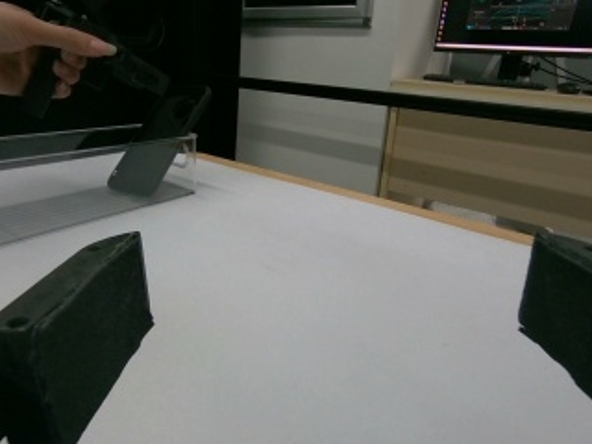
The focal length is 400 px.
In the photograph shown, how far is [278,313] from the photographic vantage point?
28.0 cm

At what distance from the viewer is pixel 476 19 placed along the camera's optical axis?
1.623 metres

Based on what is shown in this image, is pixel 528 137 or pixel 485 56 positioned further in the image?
pixel 485 56

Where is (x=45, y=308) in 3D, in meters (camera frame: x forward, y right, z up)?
(0.062, -0.039, -0.013)

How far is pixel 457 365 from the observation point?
0.791 feet

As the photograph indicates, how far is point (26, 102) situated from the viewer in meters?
0.401

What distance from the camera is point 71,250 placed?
34.4cm

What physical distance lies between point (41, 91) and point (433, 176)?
1.356 m

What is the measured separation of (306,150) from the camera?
175.6cm

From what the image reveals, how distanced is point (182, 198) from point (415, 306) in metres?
0.310

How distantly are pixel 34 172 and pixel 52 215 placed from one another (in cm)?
4.5

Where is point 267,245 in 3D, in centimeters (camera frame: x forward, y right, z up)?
(38.4, -2.7, -2.2)

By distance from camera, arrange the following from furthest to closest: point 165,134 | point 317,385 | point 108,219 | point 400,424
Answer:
point 165,134 → point 108,219 → point 317,385 → point 400,424

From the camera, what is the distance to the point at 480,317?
29.0cm

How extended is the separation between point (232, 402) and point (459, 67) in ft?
7.234

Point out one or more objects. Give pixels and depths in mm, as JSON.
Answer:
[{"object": "case", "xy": [156, 147], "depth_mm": 441}]

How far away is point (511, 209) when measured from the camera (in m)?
1.395

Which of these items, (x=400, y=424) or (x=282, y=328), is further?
(x=282, y=328)
